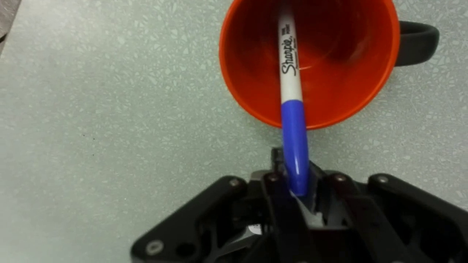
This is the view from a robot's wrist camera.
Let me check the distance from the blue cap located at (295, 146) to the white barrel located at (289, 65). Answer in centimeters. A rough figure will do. 5
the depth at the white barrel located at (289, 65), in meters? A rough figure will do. 0.17
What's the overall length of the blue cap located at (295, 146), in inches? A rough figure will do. 2
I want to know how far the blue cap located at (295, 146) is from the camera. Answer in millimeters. 150
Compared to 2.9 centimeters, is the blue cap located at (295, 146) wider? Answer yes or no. No
